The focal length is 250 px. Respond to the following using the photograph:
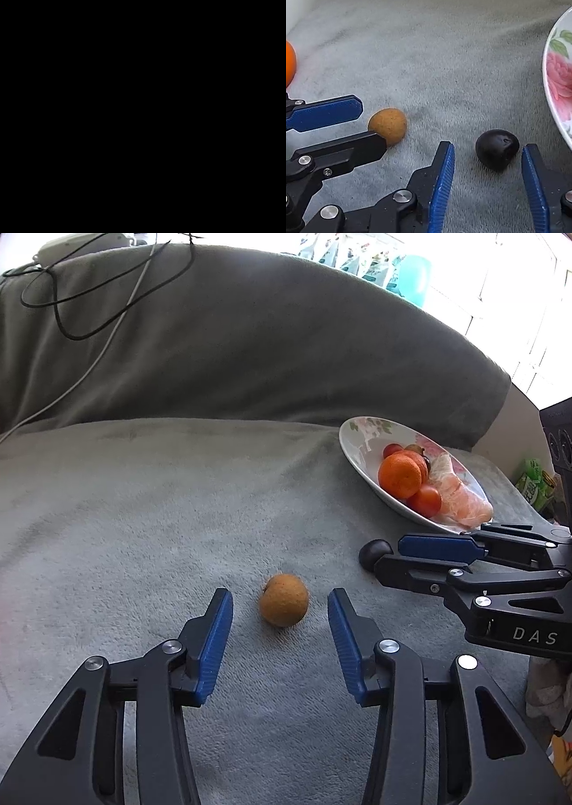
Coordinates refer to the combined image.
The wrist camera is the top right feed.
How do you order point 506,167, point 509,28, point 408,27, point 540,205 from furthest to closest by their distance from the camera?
point 408,27, point 509,28, point 506,167, point 540,205

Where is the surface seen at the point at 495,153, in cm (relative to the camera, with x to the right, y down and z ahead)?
(3.5, 2.0, 12.7)

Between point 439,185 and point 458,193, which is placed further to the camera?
point 458,193

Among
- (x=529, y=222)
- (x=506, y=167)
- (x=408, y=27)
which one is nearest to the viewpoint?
(x=529, y=222)

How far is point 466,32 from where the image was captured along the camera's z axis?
0.202m

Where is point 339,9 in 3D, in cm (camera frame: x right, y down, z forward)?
(-13.8, -14.8, 32.4)

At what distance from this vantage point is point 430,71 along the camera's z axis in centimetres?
19.3

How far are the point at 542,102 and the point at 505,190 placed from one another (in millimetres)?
62

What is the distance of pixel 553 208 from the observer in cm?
7.1

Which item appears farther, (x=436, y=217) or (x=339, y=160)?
(x=339, y=160)

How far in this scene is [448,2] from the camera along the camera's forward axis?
0.235m

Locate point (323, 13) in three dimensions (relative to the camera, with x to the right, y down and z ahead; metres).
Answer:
(-0.174, -0.152, 0.341)

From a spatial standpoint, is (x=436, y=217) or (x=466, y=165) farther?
(x=466, y=165)

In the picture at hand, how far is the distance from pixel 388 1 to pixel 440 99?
17.5 centimetres

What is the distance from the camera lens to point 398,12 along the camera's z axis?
25.8 centimetres

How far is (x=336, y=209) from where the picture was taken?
3.06 inches

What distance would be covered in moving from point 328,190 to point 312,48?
20.2cm

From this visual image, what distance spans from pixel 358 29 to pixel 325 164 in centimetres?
19.7

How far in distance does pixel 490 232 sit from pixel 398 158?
76 millimetres

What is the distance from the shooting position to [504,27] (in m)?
0.189

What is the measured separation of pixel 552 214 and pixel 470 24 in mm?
177

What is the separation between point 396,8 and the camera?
0.263 meters

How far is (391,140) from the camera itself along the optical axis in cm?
16.3
